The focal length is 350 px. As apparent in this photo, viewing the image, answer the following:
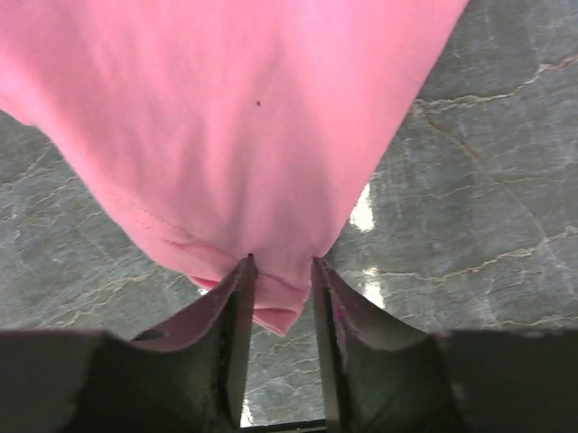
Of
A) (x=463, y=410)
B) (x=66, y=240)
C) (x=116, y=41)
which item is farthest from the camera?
(x=66, y=240)

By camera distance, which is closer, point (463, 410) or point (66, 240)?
point (463, 410)

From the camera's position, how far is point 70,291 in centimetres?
15.8

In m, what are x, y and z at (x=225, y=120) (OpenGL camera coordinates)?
(-0.024, 0.038, -0.138)

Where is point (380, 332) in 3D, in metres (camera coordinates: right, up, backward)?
(0.020, -0.024, -0.074)

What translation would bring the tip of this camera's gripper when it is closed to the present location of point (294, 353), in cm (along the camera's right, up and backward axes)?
(0.5, -4.2, -1.3)

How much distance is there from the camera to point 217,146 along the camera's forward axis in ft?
0.459

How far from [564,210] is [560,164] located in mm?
20

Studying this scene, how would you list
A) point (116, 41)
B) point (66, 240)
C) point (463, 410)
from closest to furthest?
1. point (463, 410)
2. point (116, 41)
3. point (66, 240)

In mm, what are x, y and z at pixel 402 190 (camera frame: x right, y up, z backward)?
(48, 11, -146)

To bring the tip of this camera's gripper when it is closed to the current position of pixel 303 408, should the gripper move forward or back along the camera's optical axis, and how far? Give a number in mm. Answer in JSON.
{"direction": "forward", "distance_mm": 19}

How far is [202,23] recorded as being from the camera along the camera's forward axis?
129 millimetres

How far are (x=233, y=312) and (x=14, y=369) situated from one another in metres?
0.061

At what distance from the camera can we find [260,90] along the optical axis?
13.5cm

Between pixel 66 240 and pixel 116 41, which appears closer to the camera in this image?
pixel 116 41

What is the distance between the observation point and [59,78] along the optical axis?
0.436 feet

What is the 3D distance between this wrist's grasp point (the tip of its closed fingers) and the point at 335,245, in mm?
24

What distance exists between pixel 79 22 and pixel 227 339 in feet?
0.426

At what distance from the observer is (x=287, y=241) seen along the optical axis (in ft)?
0.486

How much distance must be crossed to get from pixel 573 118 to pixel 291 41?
116 mm

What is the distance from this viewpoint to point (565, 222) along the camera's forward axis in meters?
0.147

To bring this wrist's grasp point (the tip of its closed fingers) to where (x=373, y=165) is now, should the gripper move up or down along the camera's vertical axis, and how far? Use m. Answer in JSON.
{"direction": "up", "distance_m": 0.042}

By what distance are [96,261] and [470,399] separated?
16.0 centimetres

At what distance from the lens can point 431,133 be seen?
0.141 metres

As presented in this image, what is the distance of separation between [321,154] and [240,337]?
7.7 centimetres

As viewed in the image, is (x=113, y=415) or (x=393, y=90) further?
(x=393, y=90)

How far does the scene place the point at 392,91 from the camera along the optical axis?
5.30 inches
